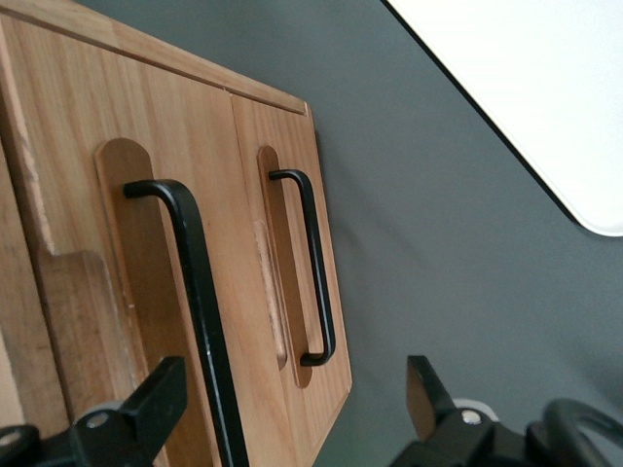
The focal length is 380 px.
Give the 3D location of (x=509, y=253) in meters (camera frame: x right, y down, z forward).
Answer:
(0.193, 0.020, 0.373)

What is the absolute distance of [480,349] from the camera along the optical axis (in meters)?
0.400

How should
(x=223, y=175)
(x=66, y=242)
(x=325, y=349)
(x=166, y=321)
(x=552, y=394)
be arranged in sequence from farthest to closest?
1. (x=552, y=394)
2. (x=325, y=349)
3. (x=223, y=175)
4. (x=166, y=321)
5. (x=66, y=242)

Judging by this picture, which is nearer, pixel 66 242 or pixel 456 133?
pixel 66 242

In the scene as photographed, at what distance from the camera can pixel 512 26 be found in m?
0.338

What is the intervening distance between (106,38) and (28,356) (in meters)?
0.144

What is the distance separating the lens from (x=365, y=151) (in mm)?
410

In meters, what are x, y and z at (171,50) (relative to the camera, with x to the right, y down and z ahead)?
(-0.086, -0.109, 0.221)

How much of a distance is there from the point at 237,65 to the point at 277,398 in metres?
0.374

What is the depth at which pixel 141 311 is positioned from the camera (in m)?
0.174

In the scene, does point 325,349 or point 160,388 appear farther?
point 325,349

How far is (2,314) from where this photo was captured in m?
0.127

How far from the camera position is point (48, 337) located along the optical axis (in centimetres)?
14.0

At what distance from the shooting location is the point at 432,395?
10.7cm

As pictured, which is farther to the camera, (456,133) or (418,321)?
(418,321)

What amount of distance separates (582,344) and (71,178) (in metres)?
0.437

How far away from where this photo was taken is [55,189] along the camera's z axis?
14.5 cm

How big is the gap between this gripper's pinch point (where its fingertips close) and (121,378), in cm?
7.7

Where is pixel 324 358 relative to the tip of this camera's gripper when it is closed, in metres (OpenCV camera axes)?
(0.017, 0.051, 0.159)

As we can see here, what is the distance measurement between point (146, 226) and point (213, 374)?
7.8cm

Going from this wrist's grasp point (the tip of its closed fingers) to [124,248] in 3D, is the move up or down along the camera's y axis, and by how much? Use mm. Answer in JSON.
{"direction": "up", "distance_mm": 47}

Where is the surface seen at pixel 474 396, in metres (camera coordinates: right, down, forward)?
(0.175, 0.180, 0.411)

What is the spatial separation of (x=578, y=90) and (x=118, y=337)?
0.397 m

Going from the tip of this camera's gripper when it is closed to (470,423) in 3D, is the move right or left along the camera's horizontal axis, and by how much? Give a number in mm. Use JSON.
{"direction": "right", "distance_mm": 48}

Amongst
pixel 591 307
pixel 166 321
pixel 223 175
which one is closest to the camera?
pixel 166 321

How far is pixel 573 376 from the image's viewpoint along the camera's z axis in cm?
37.0

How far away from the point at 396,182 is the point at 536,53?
17.0cm
